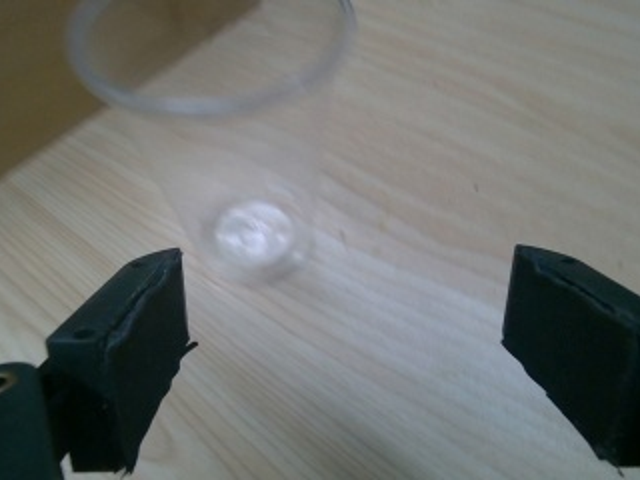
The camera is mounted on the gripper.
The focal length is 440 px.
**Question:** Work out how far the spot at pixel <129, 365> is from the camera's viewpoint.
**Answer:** Looks like 6.8 cm.

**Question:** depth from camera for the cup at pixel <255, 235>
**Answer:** Depth: 17.9 cm.

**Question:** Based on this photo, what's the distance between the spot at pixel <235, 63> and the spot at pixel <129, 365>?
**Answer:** It's about 22.4 cm.

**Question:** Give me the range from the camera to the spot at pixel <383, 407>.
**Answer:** The camera is 14.7 cm from the spot at pixel <383, 407>.

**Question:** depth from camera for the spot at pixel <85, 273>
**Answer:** 17.3 cm from the camera.

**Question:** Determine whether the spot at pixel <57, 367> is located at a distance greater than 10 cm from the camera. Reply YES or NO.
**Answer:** NO

